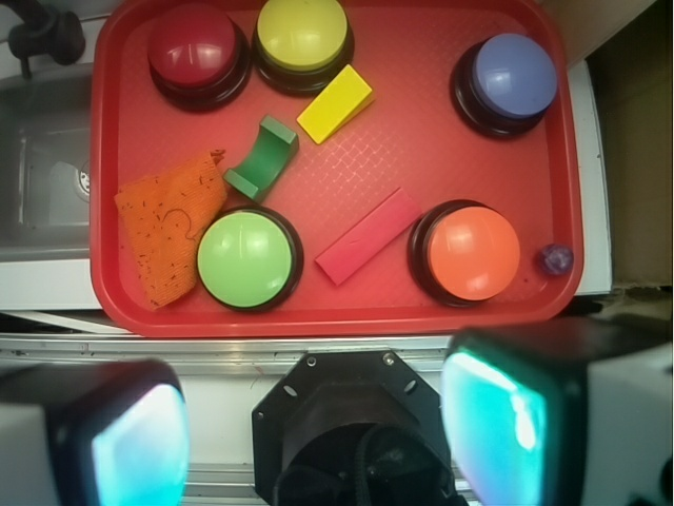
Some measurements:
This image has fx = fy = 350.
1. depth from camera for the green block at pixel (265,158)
27.9 centimetres.
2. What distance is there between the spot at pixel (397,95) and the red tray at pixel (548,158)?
14.6 centimetres.
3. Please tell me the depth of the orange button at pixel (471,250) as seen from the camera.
25.8 centimetres.
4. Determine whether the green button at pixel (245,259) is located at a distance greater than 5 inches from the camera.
Yes.
